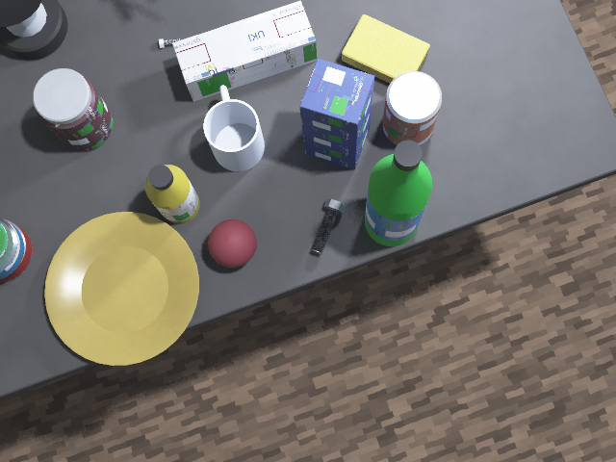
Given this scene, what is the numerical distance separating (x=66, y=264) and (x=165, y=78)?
0.309m

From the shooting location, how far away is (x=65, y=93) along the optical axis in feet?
3.776

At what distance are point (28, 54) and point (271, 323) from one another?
33.77 inches

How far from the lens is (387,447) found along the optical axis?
1.842 metres

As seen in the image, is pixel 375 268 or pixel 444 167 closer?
pixel 444 167

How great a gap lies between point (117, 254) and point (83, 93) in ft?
0.750

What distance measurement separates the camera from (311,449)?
184.6 centimetres

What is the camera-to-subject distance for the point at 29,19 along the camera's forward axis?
1229mm

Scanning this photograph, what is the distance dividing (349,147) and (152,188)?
0.869 ft

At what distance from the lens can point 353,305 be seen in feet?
6.278

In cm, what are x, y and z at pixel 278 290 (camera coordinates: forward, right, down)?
(120.3, -4.1, 8.3)

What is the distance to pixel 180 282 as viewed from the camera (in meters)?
1.199

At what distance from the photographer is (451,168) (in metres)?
1.234

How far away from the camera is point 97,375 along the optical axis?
1.898 meters

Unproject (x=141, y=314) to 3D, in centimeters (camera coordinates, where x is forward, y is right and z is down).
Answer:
(119.7, -23.0, 11.6)

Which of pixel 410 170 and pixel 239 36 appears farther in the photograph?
pixel 239 36

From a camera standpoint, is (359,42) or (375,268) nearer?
(359,42)
